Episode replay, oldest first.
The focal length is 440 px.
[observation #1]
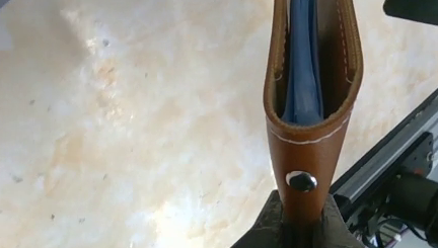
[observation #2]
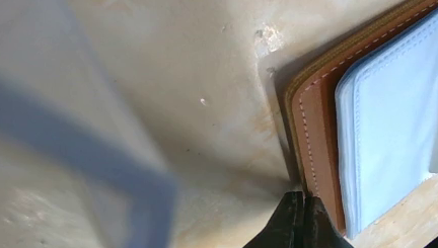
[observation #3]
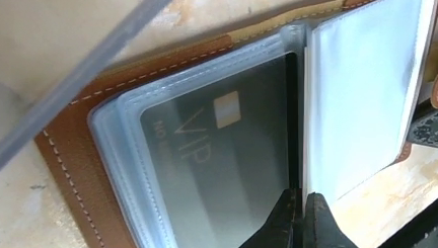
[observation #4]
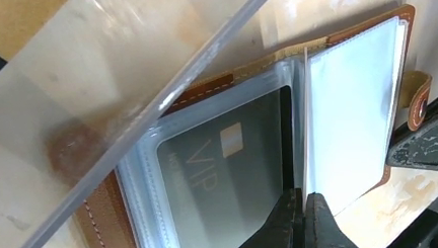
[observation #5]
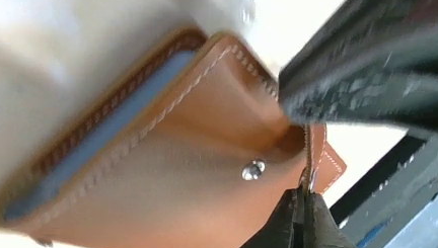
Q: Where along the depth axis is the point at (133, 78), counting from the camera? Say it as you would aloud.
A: thirteen centimetres
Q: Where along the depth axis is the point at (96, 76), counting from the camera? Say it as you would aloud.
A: twelve centimetres
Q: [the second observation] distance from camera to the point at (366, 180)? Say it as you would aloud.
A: fifteen centimetres
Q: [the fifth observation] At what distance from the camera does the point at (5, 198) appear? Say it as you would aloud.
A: thirteen centimetres
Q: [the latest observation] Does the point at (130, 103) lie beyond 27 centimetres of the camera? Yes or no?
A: no
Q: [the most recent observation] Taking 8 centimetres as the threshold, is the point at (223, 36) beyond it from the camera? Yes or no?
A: yes
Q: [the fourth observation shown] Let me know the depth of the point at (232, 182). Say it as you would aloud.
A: sixteen centimetres
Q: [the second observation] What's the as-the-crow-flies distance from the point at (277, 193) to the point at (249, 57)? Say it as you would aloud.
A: six centimetres
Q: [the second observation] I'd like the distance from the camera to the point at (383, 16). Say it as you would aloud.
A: eleven centimetres
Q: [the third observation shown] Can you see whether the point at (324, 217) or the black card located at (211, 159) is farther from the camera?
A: the black card located at (211, 159)
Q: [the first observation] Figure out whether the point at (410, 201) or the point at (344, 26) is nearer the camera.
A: the point at (344, 26)
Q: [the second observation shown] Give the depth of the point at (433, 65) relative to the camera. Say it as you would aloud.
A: thirteen centimetres
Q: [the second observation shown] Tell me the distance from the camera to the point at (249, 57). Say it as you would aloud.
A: ten centimetres
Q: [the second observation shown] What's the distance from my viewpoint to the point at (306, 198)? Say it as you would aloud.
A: thirteen centimetres
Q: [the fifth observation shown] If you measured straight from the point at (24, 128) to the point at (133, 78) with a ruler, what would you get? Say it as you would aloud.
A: three centimetres
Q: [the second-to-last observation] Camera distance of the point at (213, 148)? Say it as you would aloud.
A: fifteen centimetres
